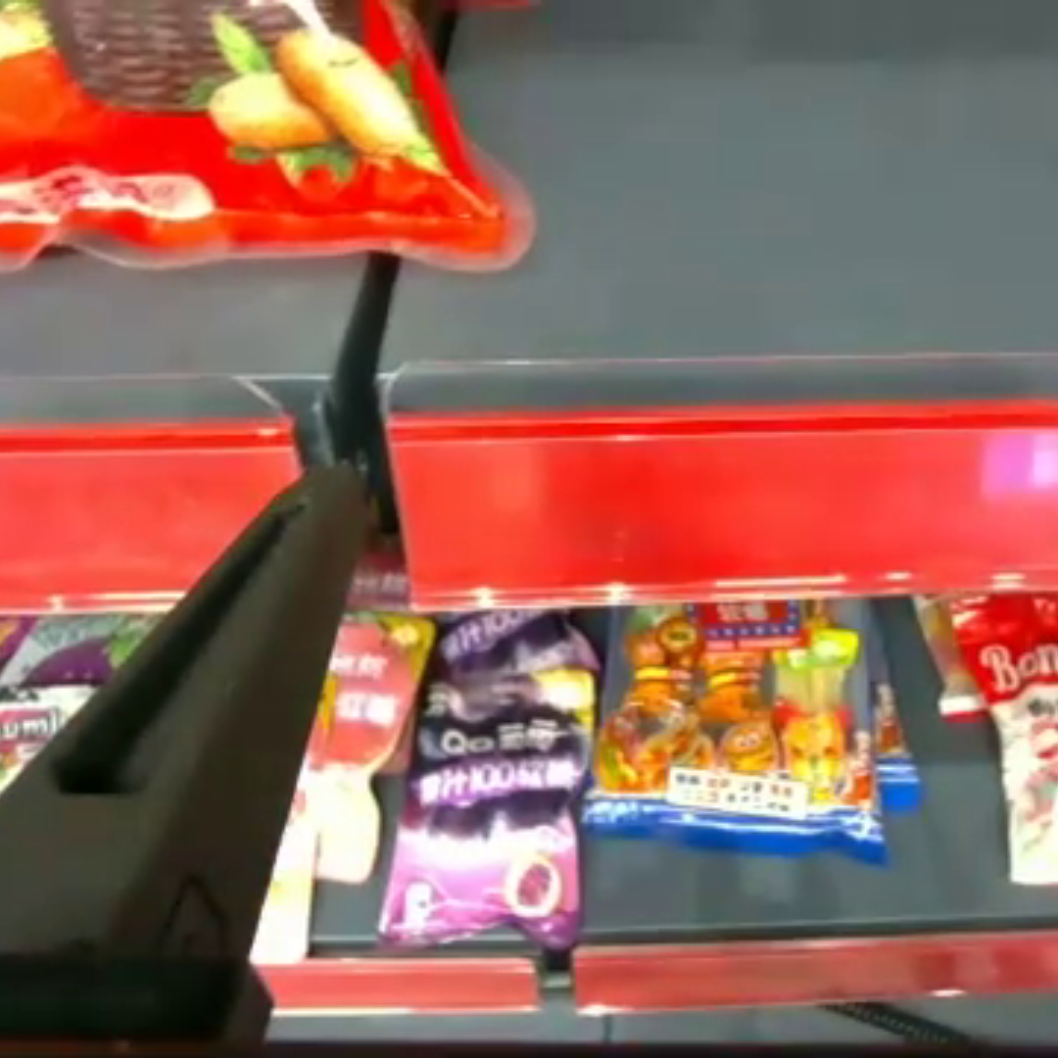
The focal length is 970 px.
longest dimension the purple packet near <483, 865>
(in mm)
132mm

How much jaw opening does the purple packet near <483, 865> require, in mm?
89mm

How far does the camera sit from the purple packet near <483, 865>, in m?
0.481m

